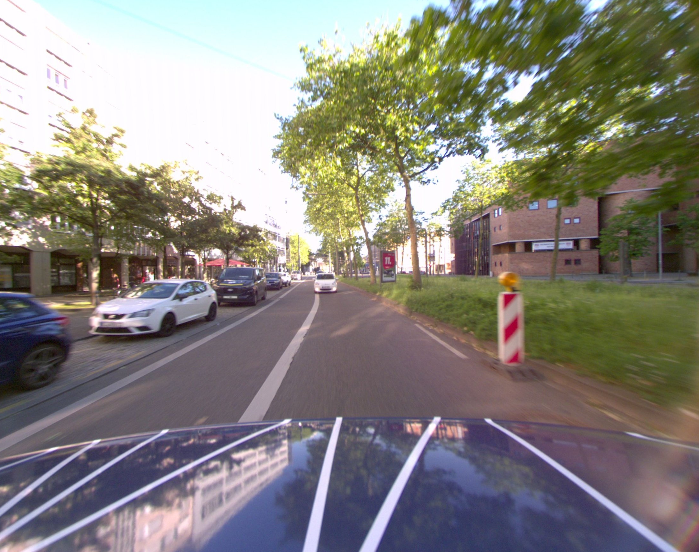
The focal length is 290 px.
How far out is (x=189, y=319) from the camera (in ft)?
26.9

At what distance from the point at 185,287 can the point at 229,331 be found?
186 centimetres

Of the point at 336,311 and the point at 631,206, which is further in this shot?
the point at 631,206

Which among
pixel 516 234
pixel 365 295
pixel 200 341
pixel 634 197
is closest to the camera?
pixel 200 341

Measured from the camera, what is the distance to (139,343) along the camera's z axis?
23.1 ft

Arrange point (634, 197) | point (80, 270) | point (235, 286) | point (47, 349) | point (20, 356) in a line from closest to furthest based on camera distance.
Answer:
point (20, 356), point (47, 349), point (235, 286), point (80, 270), point (634, 197)

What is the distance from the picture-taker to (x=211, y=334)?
8.20 metres

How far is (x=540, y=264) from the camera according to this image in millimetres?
49231

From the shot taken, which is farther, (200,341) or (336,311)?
(336,311)

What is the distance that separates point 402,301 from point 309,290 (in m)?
14.5

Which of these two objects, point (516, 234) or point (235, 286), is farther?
point (516, 234)

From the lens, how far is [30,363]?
385 cm

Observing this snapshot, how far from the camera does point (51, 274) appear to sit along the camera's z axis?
20.5 metres

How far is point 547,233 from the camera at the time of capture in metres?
48.7

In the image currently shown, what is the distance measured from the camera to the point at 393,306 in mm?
11740

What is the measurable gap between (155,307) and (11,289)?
23839 mm

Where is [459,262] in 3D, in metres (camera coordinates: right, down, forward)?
(26.02, -3.29, 70.23)

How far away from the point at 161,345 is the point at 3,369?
136 inches

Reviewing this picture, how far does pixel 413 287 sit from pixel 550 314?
766 cm

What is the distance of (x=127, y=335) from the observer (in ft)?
21.0

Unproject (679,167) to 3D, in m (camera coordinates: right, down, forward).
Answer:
(15.64, -5.16, 14.30)

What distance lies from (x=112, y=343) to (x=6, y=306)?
3733mm

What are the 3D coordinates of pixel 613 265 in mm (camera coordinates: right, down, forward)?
(40865, -1635, 46580)
